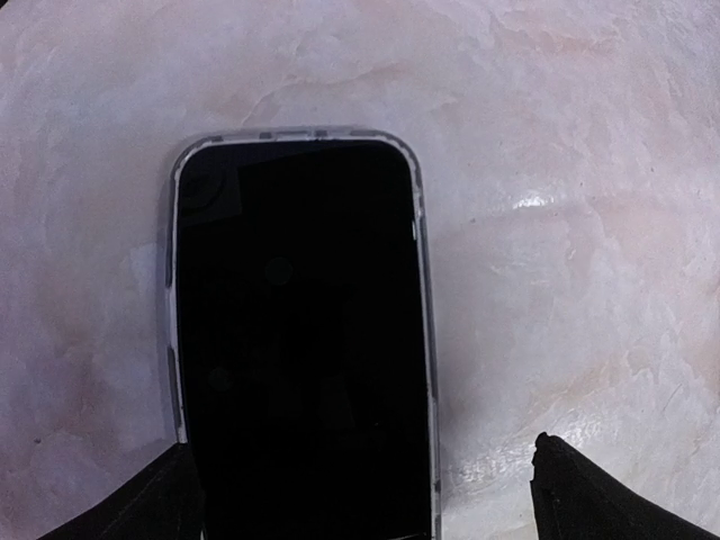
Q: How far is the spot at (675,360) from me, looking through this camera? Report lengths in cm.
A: I'd say 13.3 cm.
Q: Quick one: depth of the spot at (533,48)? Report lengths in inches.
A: The depth is 5.5 in.
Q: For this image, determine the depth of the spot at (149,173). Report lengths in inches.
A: Around 4.6 in.
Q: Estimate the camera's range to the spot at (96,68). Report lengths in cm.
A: About 11.7 cm from the camera.
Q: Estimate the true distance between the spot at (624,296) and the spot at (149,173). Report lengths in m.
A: Estimated: 0.179 m.
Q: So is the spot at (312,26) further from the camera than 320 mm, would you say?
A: No.
